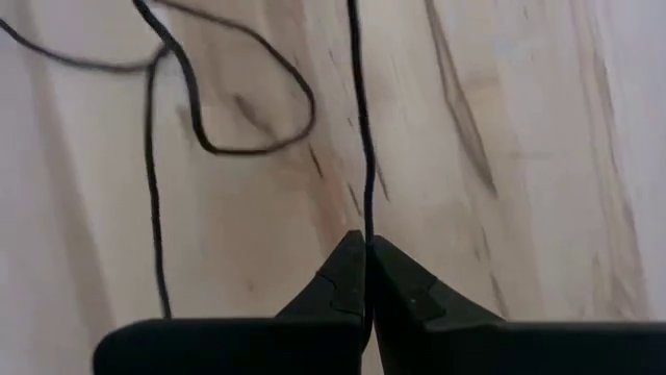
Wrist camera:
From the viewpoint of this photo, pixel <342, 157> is 14 centimetres away.
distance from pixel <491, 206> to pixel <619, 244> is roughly 6 centimetres
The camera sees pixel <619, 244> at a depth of 15 centimetres.
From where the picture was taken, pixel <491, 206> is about 14 centimetres away.
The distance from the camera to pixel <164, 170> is 14 centimetres.
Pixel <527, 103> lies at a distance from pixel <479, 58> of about 3 centimetres.
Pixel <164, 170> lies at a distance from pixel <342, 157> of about 7 centimetres.
